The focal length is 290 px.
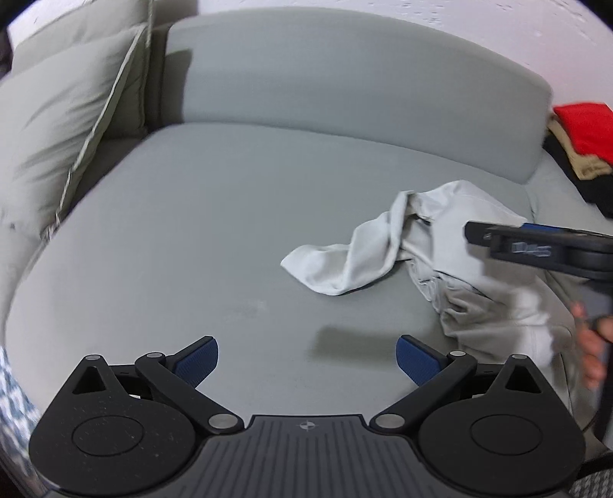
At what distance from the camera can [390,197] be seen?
1.298 ft

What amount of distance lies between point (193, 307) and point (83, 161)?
41.6cm

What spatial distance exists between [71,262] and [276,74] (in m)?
0.501

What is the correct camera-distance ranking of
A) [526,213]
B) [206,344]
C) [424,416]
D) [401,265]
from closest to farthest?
[424,416], [206,344], [401,265], [526,213]

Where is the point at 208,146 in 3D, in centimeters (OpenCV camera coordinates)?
(-18.7, -23.0, 47.1)

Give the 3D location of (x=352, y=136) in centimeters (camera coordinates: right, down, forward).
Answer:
(8.5, -26.2, 51.2)

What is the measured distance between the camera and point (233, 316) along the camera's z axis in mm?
275

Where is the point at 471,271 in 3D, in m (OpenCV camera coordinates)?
(0.174, 0.002, 0.270)

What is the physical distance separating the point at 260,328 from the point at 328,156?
0.312m

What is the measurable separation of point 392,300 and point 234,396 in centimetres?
18.7

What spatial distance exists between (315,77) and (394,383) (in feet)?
1.742

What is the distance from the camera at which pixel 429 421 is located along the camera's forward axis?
0.192 feet

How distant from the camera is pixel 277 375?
23.6cm

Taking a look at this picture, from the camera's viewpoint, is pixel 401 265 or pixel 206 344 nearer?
pixel 206 344

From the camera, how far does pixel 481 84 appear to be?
0.387 metres

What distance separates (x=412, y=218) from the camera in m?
0.343

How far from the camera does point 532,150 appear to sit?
1.386ft

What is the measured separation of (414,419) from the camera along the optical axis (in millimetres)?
61

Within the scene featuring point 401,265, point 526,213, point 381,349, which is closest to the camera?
point 381,349

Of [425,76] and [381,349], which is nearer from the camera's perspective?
[381,349]

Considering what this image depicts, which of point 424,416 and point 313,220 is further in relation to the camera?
point 313,220

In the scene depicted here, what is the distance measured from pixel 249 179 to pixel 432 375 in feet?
1.246

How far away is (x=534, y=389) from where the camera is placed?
66 millimetres
